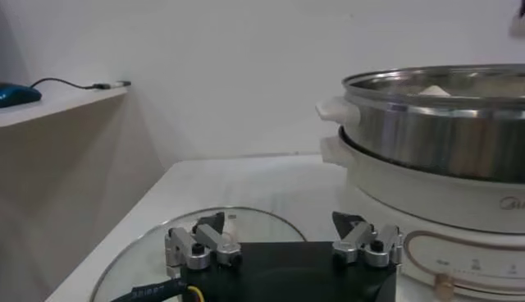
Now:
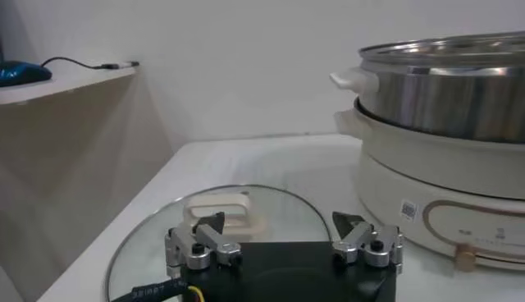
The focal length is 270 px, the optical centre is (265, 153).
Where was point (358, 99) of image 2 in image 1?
[342, 127]
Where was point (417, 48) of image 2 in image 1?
[399, 77]
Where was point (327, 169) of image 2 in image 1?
[315, 191]
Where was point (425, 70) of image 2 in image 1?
[403, 107]
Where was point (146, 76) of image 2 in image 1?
[137, 95]
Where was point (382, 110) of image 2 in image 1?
[364, 141]
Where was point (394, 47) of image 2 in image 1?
[378, 75]
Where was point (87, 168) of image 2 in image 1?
[75, 186]
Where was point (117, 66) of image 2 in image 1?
[109, 86]
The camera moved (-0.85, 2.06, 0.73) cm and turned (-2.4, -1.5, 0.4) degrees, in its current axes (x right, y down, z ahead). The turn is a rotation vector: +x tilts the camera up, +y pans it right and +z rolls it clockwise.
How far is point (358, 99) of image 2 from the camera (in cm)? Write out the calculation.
Match in image 1: (342, 127)
Lens distortion: small
Corrected for the turn = (342, 127) rotated by (2.4, 1.5, -0.4) degrees = (350, 115)
Shift in y = 115 - 99 = 16 px
Pixels from centre = 115 - 153 = -38 px
Depth = (focal length * move down - pixels from centre * move ahead) / shift = (270 * 2.06 - (-38) * 0.73) / 16 = (556.2 - (-27.74)) / 16 = 583.94 / 16 = 36.5 cm
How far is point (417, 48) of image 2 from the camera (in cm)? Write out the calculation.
Match in image 1: (399, 77)
Lens distortion: small
Corrected for the turn = (399, 77) rotated by (2.4, 1.5, -0.4) degrees = (409, 63)
Shift in y = 63 - 48 = 15 px
Pixels from centre = 63 - 153 = -90 px
Depth = (focal length * move down - pixels from centre * move ahead) / shift = (270 * 2.06 - (-90) * 0.73) / 15 = (556.2 - (-65.7)) / 15 = 621.9 / 15 = 41.5 cm
